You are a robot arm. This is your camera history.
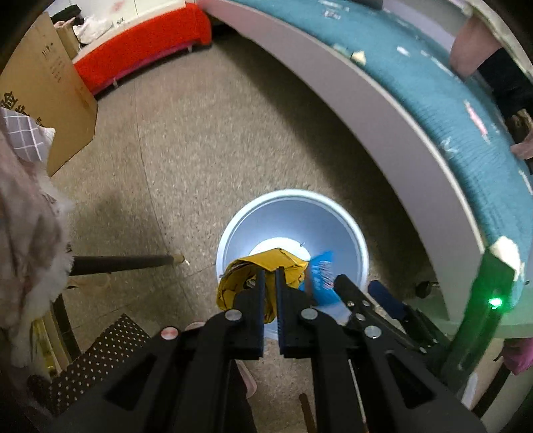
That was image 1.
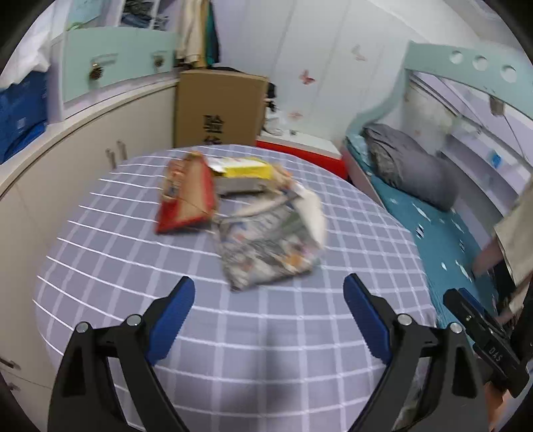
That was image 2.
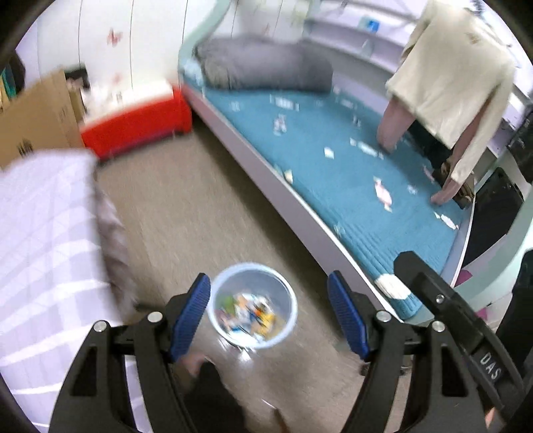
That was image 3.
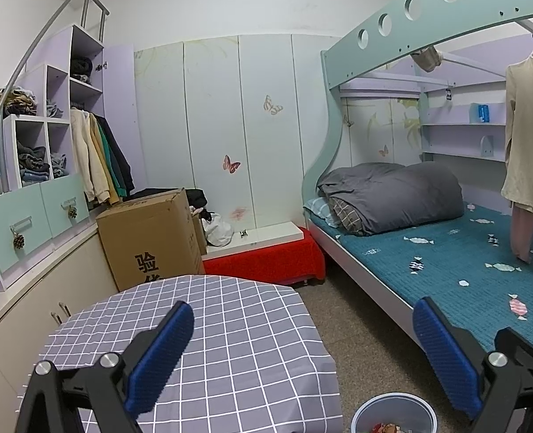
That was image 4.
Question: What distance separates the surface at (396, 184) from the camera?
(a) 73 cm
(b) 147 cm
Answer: b

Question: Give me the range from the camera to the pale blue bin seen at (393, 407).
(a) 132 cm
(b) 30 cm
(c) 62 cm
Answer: c

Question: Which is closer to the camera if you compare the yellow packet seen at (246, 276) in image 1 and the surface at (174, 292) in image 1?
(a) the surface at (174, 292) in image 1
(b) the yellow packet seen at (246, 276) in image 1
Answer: b

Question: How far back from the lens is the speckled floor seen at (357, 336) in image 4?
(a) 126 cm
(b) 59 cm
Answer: a

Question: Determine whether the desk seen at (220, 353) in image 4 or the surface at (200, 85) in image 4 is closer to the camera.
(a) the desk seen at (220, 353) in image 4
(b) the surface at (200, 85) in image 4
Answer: a

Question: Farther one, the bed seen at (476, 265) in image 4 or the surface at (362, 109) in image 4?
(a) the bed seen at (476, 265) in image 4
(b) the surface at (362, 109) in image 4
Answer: b

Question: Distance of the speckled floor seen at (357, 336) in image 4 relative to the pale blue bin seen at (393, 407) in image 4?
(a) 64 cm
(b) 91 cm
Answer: a

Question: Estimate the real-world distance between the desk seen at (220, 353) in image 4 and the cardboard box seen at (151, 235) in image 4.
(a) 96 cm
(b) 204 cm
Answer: a

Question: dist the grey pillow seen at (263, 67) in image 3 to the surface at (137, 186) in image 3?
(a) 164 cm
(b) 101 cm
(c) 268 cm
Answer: b

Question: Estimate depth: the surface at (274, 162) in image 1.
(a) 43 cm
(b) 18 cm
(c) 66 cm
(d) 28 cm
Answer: c

